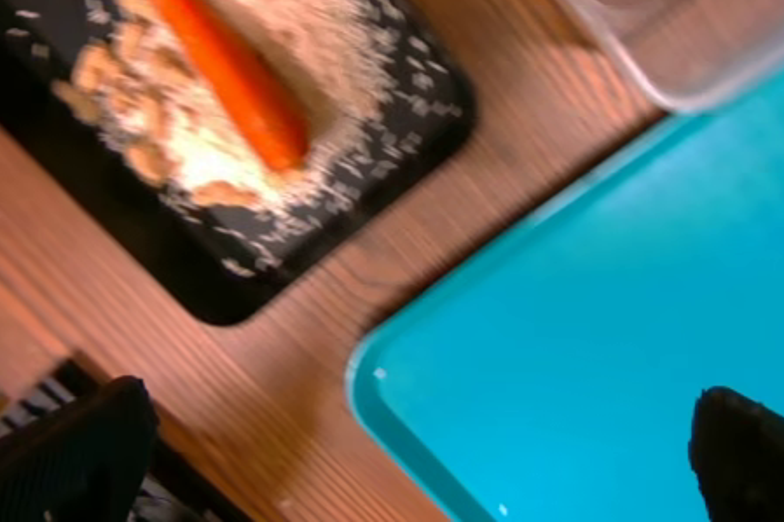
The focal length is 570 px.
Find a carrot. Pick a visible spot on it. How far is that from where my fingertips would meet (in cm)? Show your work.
Where the fingertips would meet: at (418, 410), depth ≈ 9.5 cm
Carrot: at (257, 100), depth ≈ 25.9 cm
Ahead = object depth − fingertip depth = 25.9 − 9.5 = 16.4 cm
Right of the fingertips ≈ -7.5 cm
Down from the fingertips ≈ -8.4 cm
Distance = √(ahead² + right² + down²) = √(16.4² + (-7.5)² + (-8.4)²) = 19.9 cm
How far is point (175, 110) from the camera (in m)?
0.287
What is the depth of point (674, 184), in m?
0.291
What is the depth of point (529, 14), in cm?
27.3
